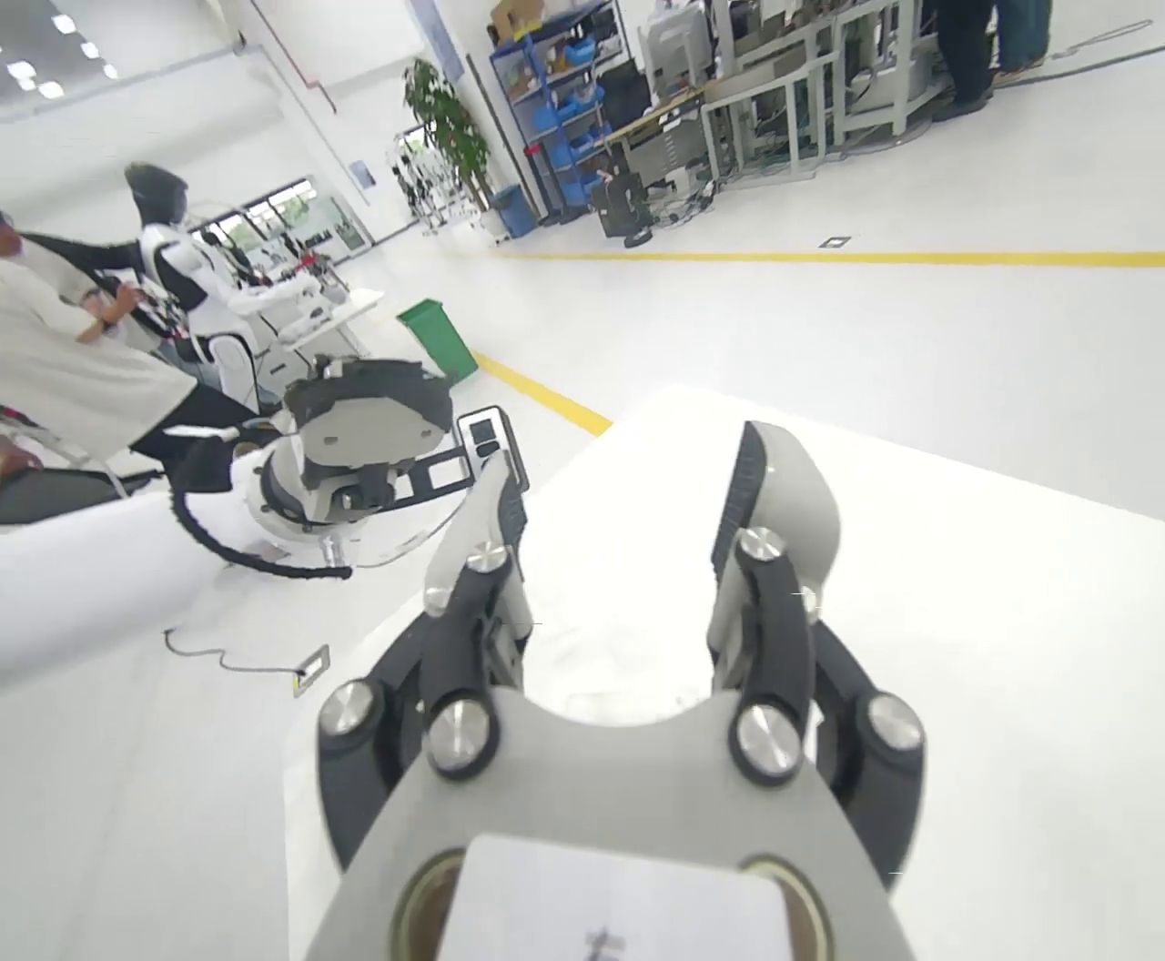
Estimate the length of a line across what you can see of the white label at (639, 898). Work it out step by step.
Physical size ≈ 3.6 cm
Opposite edges: (455, 898), (783, 898)
Size in the image = 783 − 455 = 328 px
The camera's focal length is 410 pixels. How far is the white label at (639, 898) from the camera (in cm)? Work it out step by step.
Distance from the camera = focal length × physical size ÷ size in the image = 410 × 3.6 ÷ 328 = 4.5 cm
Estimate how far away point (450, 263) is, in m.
5.012
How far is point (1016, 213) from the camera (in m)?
1.802
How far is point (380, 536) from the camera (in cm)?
172.3
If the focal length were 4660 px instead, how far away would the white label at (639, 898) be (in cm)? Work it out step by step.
Distance from the camera = focal length × physical size ÷ size in the image = 4660 × 3.6 ÷ 328 = 51.1 cm
